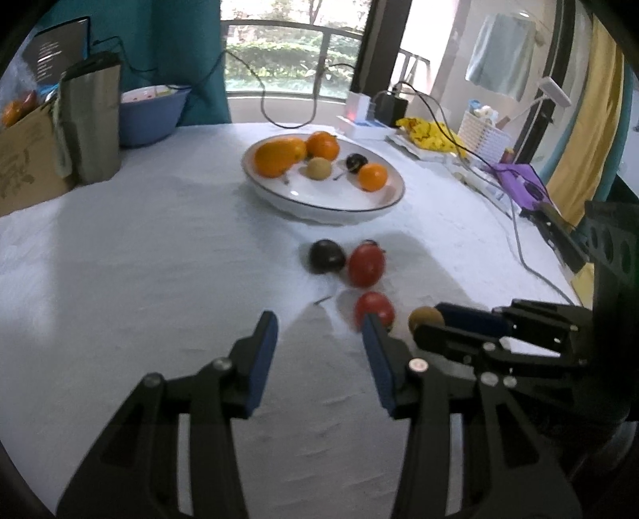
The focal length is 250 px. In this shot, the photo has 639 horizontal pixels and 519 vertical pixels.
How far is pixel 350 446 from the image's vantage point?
10.4 cm

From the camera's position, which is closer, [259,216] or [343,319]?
[343,319]

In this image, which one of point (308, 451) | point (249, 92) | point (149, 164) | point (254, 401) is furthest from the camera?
point (249, 92)

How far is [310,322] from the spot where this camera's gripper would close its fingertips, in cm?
2.6

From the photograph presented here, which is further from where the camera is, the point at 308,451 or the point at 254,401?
the point at 308,451

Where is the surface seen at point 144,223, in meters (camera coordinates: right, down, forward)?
(-0.158, -0.031, 0.181)

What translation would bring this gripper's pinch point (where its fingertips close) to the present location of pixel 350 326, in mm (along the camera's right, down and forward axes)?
(22, 11, 28)

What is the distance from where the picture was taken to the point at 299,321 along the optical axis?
0.154 metres

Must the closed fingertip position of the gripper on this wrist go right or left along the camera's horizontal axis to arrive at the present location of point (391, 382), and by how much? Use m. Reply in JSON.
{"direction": "right", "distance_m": 0.025}

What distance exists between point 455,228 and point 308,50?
6.373 ft

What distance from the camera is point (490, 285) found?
0.684ft

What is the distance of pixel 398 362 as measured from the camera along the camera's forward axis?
78 mm

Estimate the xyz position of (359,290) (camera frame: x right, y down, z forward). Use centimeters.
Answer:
(3.1, 2.4, 18.0)

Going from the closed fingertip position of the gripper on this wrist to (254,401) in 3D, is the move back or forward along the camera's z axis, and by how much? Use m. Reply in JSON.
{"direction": "back", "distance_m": 0.060}

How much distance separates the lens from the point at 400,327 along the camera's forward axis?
163 mm

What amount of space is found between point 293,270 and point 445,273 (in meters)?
0.142

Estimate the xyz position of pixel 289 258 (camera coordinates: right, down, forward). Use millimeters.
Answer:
(-22, 0, 189)

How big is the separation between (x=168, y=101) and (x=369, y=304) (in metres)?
0.367

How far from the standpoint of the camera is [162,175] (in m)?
0.236

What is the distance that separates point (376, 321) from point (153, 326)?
0.133 meters

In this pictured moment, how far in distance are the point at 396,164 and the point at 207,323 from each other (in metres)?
0.350

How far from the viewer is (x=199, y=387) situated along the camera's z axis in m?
0.062

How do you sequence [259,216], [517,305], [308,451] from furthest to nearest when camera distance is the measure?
[259,216], [517,305], [308,451]

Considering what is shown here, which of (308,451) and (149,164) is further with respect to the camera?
(149,164)

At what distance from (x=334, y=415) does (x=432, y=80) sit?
2.448 meters

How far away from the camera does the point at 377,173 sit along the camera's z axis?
25.2 centimetres

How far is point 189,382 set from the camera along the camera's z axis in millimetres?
66
